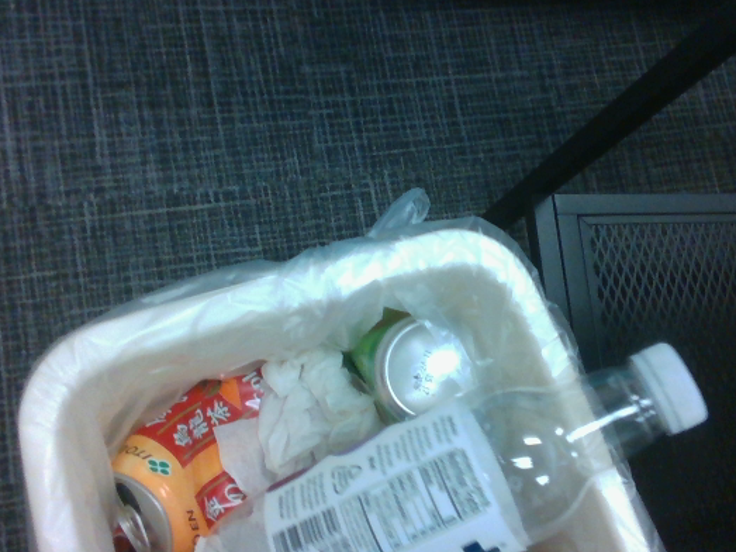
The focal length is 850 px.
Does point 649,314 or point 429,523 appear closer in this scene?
point 429,523

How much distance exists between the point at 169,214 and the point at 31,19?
19.2cm

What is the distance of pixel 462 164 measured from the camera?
2.488 feet

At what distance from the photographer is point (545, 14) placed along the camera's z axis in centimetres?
81.6

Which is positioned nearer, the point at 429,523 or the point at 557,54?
the point at 429,523

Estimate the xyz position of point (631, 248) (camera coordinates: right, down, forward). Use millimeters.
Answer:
(200, -21, 649)

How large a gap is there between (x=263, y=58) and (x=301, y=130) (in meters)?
0.071

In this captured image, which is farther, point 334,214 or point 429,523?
point 334,214

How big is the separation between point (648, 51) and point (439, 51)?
8.53 inches

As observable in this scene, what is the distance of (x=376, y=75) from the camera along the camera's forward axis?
758mm

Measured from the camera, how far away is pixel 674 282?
0.653 metres

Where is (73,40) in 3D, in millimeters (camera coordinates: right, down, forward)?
(-238, -191, 698)

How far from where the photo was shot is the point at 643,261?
649mm

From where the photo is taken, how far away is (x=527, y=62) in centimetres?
79.9

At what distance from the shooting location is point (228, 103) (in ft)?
2.356

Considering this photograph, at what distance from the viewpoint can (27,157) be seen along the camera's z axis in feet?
2.194

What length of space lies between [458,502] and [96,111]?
47.6 centimetres

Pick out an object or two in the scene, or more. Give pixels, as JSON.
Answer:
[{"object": "bottle", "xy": [480, 478]}]
